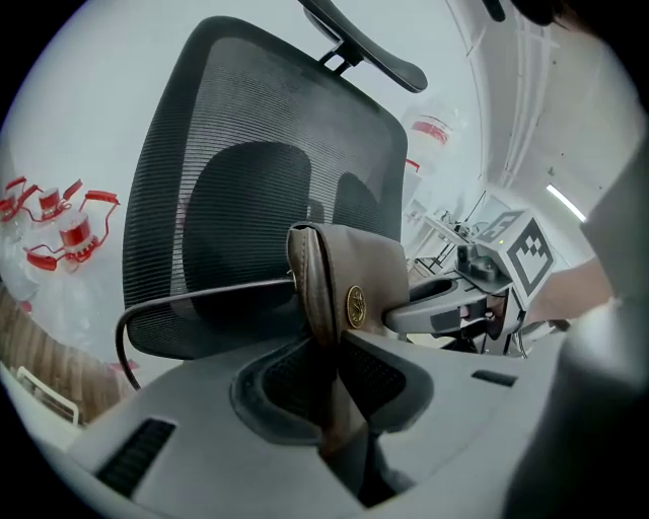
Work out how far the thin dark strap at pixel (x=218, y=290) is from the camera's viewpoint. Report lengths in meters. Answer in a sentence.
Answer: The thin dark strap at pixel (x=218, y=290) appears at a camera distance of 0.143 m.
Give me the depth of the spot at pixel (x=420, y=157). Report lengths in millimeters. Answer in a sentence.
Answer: From the viewpoint of this photo, the spot at pixel (x=420, y=157) is 606 mm away.
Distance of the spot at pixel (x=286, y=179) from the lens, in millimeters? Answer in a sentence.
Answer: Measured from the camera, the spot at pixel (x=286, y=179) is 173 mm away.
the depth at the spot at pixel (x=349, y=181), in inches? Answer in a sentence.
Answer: In this image, the depth of the spot at pixel (x=349, y=181) is roughly 9.3 in.
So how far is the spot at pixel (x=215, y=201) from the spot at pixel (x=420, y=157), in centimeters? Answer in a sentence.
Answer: The 3D distance between the spot at pixel (x=215, y=201) and the spot at pixel (x=420, y=157) comes to 87.4 cm.
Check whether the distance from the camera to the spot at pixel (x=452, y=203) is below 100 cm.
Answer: no
